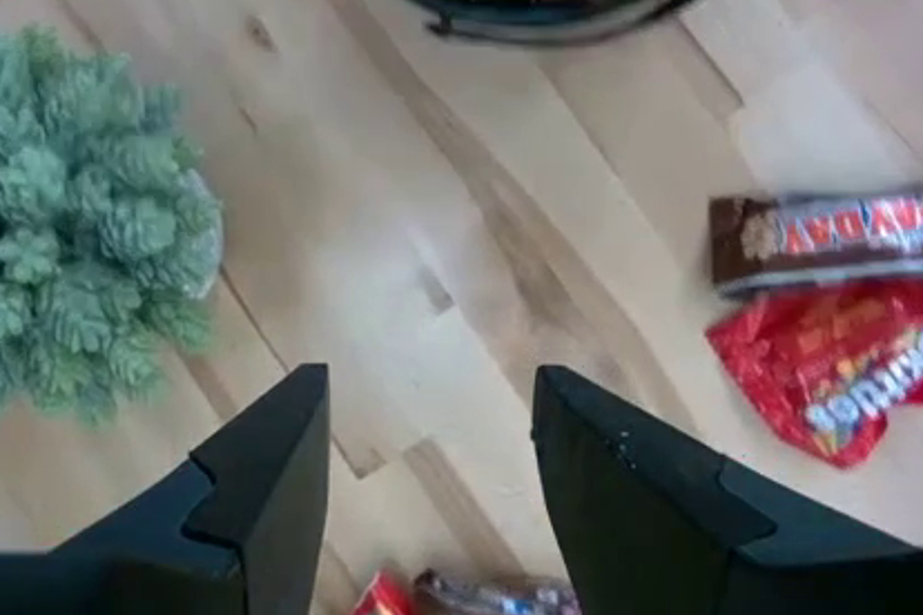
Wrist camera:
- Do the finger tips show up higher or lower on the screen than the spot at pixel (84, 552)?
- In the image, the finger tips appear higher than the spot at pixel (84, 552).
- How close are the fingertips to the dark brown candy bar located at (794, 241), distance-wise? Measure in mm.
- 221 mm in a straight line.
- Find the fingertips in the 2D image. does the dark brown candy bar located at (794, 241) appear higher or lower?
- In the 2D image, the dark brown candy bar located at (794, 241) appears higher than the fingertips.
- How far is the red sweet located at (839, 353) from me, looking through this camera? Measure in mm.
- It's about 280 mm away.
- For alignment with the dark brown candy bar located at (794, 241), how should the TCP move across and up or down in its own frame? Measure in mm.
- It's 145 mm to the right and 26 mm down.
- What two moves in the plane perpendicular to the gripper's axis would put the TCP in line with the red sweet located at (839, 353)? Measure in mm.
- To center the red sweet located at (839, 353) on the tool axis, the gripper moves 167 mm to the right and 69 mm down.
